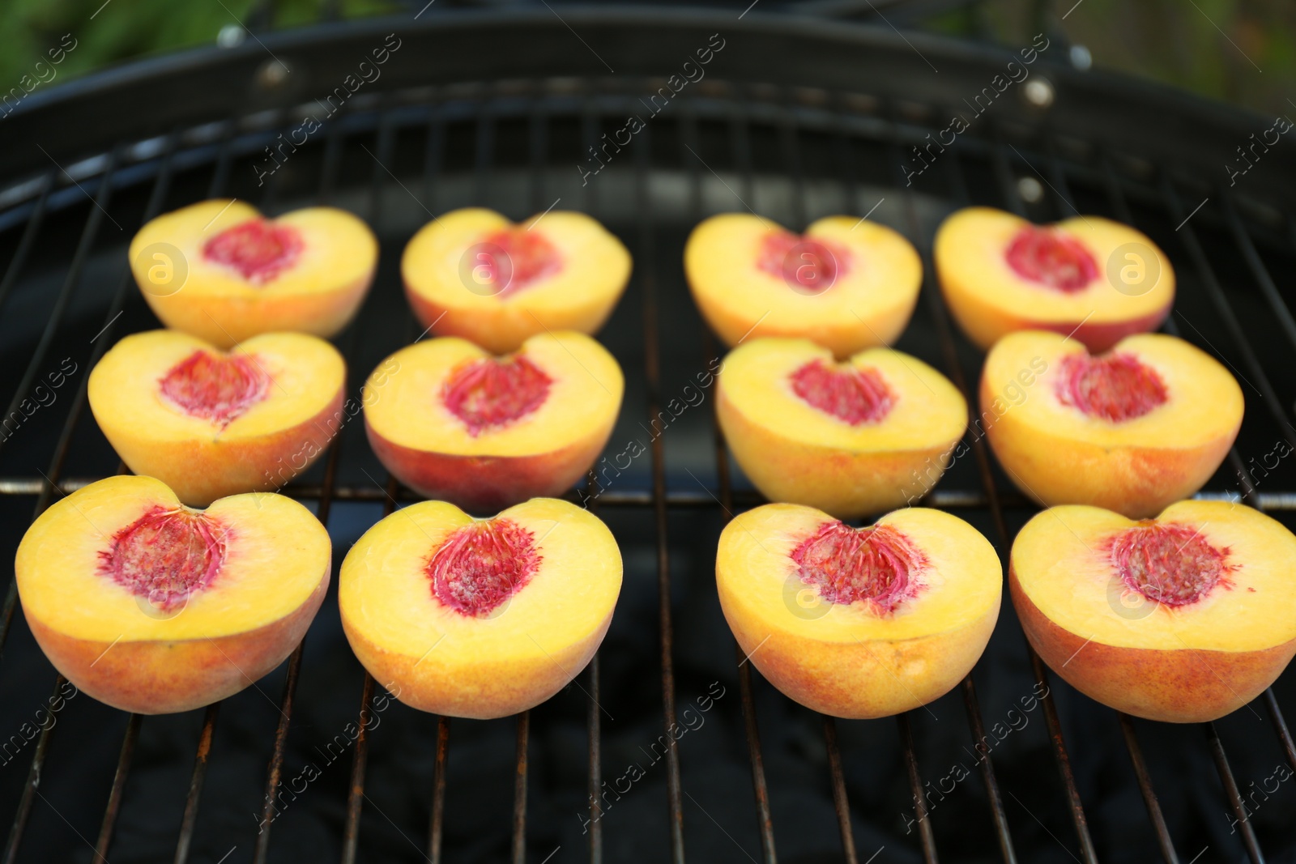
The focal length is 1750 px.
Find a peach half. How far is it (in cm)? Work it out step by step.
Position in the image: (170, 592)
Edges: (19, 597), (326, 585)
Size in pixels = √((326 - 19)² + (597 - 585)²) = 307 px
Physical size ≈ 7.4 cm
Depth = focal length · physical size / size in pixels = 1750 · 7.4 / 307 = 42.2 cm
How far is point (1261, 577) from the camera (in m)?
0.43
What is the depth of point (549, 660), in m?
0.41
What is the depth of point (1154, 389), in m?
0.49
